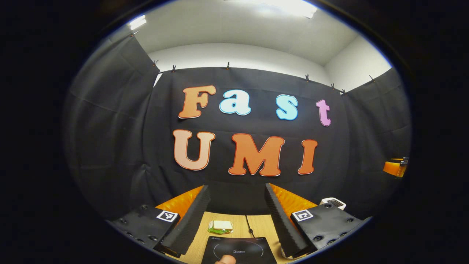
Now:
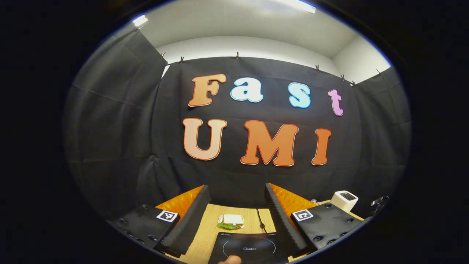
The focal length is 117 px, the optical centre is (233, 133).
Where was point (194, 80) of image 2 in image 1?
[185, 90]
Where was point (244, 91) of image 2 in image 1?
[233, 104]
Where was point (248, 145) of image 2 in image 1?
[235, 156]
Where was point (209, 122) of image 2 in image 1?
[198, 134]
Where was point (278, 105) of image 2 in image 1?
[265, 118]
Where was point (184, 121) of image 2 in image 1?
[175, 132]
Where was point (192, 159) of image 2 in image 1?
[183, 169]
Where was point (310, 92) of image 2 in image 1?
[298, 104]
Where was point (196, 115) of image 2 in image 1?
[186, 127]
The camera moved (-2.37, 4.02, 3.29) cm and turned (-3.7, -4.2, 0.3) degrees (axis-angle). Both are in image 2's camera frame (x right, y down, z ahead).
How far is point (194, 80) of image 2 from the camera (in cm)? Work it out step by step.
Same point in image 1: (185, 90)
Lens distortion: too large to triangulate
Estimated depth ~ 84.4 cm
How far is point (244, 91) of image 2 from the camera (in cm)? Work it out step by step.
Same point in image 1: (233, 104)
Lens distortion: too large to triangulate
Estimated depth ~ 78.2 cm
